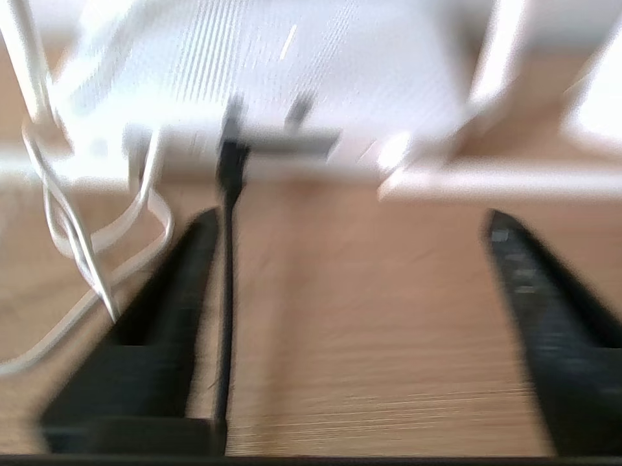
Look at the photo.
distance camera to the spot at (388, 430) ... 6.7 inches
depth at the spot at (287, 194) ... 9.7 inches
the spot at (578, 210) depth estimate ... 9.3 inches
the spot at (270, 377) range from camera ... 7.2 inches
